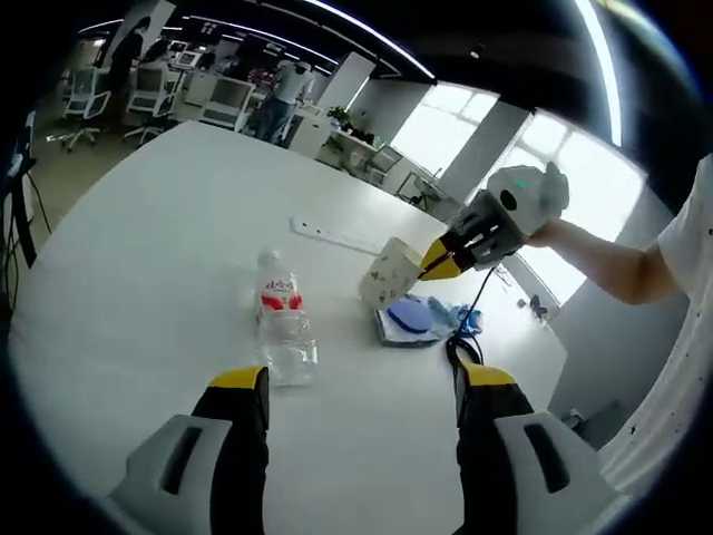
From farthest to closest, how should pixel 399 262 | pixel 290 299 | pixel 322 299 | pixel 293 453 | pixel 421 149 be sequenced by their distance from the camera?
pixel 421 149 → pixel 322 299 → pixel 399 262 → pixel 290 299 → pixel 293 453

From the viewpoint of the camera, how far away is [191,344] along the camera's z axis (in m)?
0.183

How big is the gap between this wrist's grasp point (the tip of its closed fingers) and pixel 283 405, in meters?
0.139

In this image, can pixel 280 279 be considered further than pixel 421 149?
No

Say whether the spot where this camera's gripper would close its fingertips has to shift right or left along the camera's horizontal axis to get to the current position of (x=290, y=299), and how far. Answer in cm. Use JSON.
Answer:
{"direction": "left", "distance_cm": 7.5}

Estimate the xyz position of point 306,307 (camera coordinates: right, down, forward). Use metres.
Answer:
(-0.078, 0.059, 0.321)

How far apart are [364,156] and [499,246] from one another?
342.8 centimetres

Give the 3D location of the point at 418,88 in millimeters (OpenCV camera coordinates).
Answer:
(1199, -3800, 3895)

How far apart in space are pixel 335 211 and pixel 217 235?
0.363 metres

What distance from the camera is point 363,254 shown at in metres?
0.529

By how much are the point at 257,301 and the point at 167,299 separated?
4.49 inches

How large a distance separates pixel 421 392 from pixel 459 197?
2.995m

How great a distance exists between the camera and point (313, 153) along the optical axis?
9.424ft

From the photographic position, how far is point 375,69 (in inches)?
181.34

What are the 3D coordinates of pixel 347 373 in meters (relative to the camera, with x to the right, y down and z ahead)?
(-0.019, 0.136, 0.271)

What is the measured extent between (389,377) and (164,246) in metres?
0.365

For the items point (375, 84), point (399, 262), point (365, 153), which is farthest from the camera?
point (375, 84)

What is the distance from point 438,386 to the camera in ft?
1.095

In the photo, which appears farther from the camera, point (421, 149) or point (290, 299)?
point (421, 149)

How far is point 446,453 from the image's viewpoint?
0.762 feet

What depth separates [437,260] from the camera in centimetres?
26.2

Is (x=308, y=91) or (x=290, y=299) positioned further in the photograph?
(x=308, y=91)

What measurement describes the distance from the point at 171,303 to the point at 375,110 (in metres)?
6.248

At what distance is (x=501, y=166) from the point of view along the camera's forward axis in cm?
243.5

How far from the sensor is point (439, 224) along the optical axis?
1331 mm

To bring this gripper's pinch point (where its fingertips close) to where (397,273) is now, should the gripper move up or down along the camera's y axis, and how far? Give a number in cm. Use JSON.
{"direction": "up", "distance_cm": 4.1}

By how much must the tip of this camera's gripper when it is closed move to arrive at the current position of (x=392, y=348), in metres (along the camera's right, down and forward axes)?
(0.050, 0.079, 0.226)
